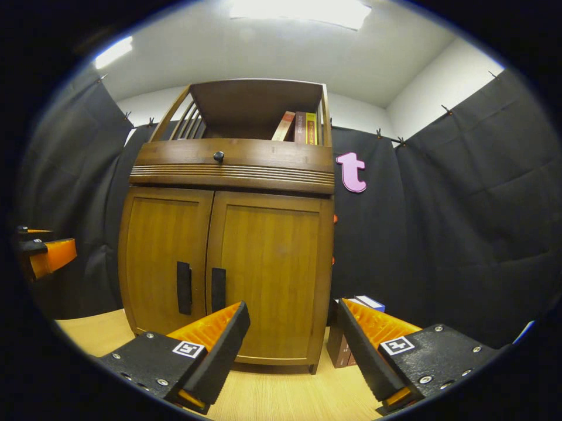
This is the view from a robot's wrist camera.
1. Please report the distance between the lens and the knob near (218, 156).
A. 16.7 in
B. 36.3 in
A. 16.7 in
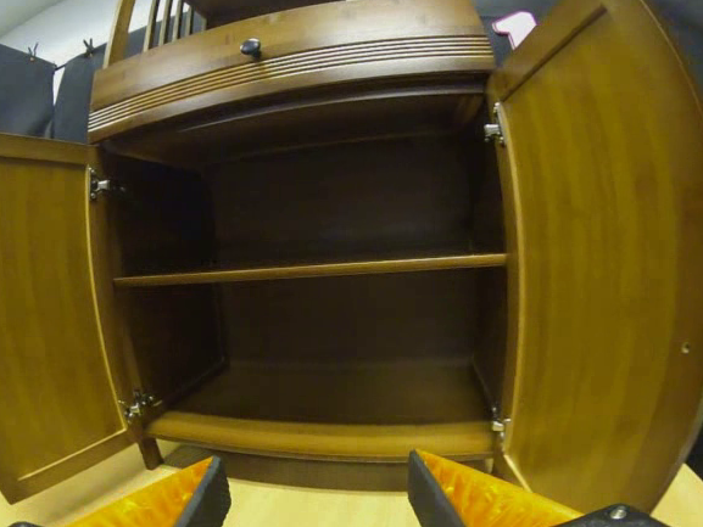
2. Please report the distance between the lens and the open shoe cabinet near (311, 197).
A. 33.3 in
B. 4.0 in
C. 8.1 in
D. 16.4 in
A. 33.3 in
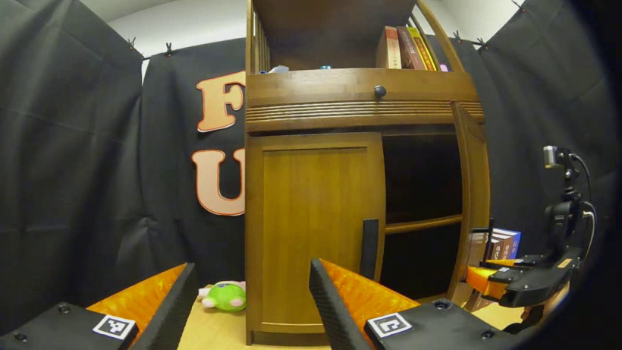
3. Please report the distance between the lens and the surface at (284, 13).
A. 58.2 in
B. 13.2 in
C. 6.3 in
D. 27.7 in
D. 27.7 in
